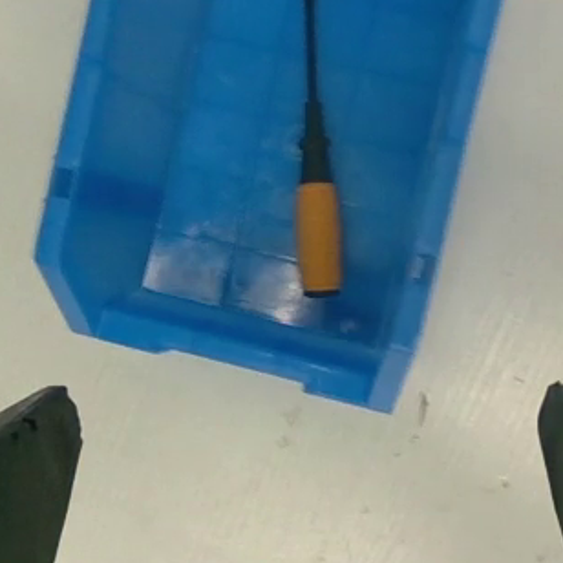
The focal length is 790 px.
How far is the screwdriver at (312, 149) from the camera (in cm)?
39.5
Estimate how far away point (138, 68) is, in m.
0.338
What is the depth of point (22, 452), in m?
0.120
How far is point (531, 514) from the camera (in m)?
0.400
